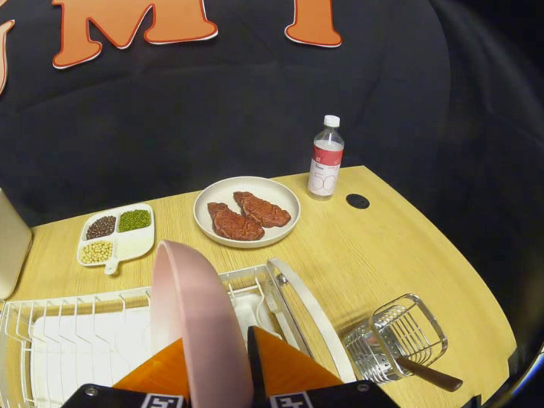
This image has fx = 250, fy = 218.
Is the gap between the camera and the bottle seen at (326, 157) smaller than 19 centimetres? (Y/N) N.
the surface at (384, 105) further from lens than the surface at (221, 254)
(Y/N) Y.
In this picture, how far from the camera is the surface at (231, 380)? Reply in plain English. Depth: 6.6 centimetres.
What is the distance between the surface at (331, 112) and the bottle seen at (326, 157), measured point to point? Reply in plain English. Somewhere around 20.8 centimetres.
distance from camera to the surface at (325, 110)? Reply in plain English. It's about 56.8 centimetres away.
